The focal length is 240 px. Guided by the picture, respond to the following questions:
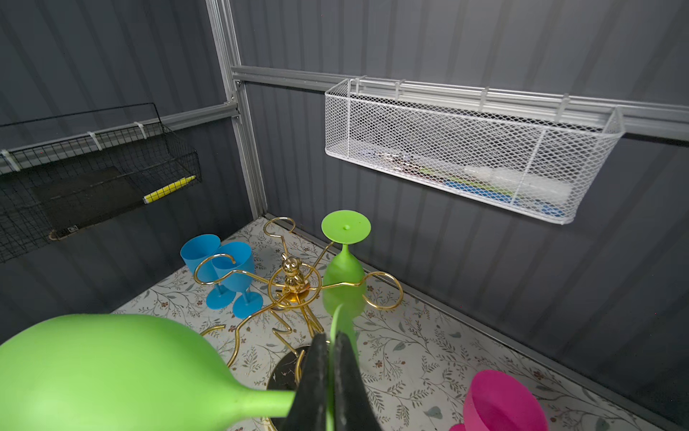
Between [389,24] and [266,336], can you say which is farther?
[266,336]

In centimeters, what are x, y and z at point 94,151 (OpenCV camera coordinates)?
(-52.1, -12.1, 53.0)

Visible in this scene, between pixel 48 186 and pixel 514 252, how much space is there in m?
0.937

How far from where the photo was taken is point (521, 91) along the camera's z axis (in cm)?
36.4

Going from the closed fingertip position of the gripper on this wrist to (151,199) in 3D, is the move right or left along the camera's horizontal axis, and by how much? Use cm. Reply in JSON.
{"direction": "left", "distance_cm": 38.8}

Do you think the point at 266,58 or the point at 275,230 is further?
the point at 275,230

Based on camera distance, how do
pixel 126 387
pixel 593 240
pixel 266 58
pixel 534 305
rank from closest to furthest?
pixel 126 387, pixel 593 240, pixel 534 305, pixel 266 58

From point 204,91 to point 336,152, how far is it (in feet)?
1.580

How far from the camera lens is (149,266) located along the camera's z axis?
0.713 metres

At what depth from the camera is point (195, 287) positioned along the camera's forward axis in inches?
26.43

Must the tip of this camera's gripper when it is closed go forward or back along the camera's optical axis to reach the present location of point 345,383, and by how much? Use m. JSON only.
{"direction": "back", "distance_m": 0.026}

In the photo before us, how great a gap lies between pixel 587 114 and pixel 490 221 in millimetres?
213

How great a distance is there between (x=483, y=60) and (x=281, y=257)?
661 mm

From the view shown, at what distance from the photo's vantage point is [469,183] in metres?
0.355

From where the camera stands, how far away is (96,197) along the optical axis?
1.555ft

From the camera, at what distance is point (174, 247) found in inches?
29.86

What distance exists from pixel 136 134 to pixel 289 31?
16.93 inches

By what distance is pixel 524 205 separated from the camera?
0.314m

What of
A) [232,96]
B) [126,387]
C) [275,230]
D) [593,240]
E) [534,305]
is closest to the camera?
[126,387]

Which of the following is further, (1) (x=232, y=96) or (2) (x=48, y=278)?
(1) (x=232, y=96)

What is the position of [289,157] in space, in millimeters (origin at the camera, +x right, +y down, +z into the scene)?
(-133, -154, 762)

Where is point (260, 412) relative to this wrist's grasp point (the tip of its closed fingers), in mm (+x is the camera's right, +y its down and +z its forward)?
(-25, 18, -7)

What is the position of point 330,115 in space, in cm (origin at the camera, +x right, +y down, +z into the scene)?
(-0.2, -16.3, 44.4)

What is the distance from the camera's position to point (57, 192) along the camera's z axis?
481mm

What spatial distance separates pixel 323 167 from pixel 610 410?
0.739 m

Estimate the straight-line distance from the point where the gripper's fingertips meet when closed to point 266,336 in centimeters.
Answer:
53.3

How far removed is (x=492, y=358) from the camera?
50.6 centimetres
